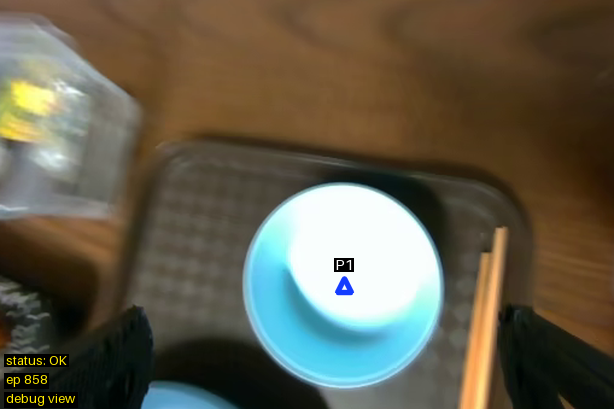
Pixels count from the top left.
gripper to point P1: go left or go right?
Right.
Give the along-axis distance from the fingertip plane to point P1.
Approx. 15.6 cm.
